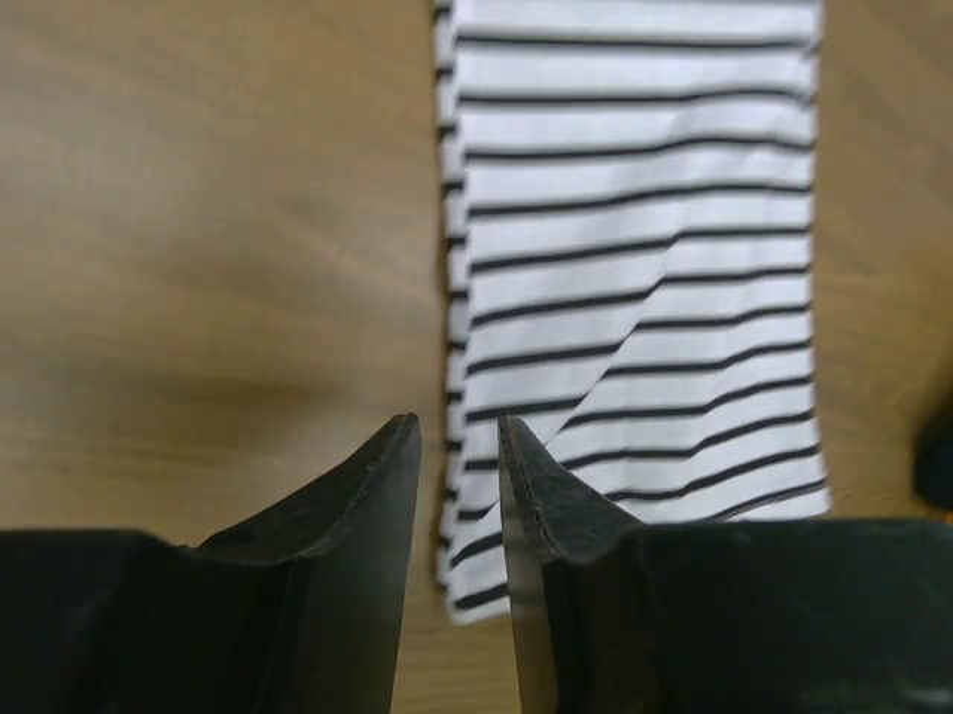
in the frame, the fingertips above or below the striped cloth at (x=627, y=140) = below
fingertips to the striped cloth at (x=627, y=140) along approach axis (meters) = 0.125
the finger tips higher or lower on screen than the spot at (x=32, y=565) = higher
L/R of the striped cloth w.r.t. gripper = right
